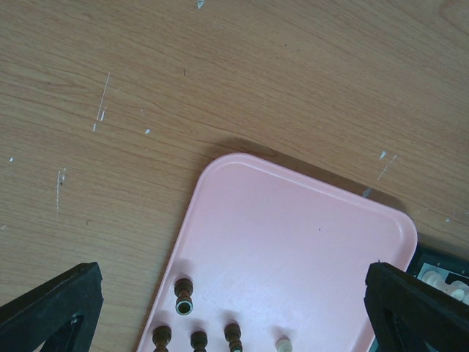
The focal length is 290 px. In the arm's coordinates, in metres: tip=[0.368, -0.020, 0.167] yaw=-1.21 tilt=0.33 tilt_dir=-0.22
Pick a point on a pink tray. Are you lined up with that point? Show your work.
Pink tray: pixel (275, 248)
Spot straight below the gripper: (201, 191)
Gap right in the picture ≈ 0.067 m
Gap up in the picture ≈ -0.057 m
Picture right, in the arm's axes = (cos(yaw), sin(yaw)) = (cos(-1.21), sin(-1.21)) = (0.353, -0.936)
Picture up, in the arm's axes = (-sin(yaw), cos(yaw)) = (0.936, 0.353)
Move = gap right * picture right + gap up * picture up = 0.067 * (0.353, -0.936) + (-0.057) * (0.936, 0.353) = (-0.030, -0.083) m
Target = tip + move = (0.368, -0.020) + (-0.030, -0.083) = (0.338, -0.103) m
Distance to move = sqrt((-0.030)^2 + (-0.083)^2) = 0.088 m
Lined up (within 0.02 m)? 0.088 >= 0.02, so no
